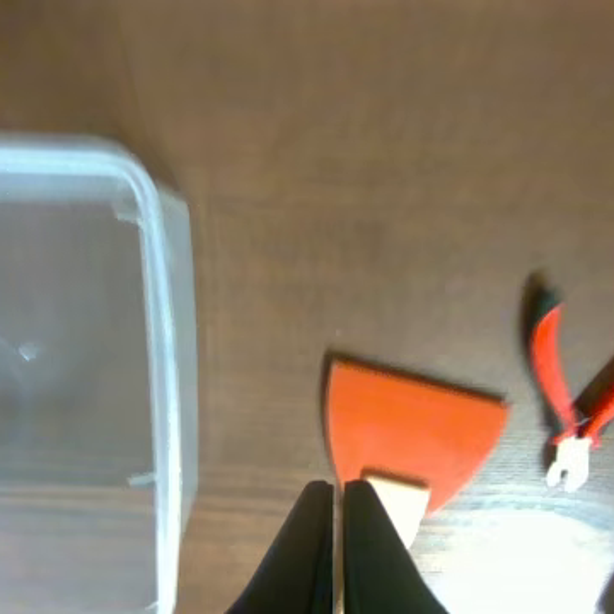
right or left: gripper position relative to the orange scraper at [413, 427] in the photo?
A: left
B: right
A
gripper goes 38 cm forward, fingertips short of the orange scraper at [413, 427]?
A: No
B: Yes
A
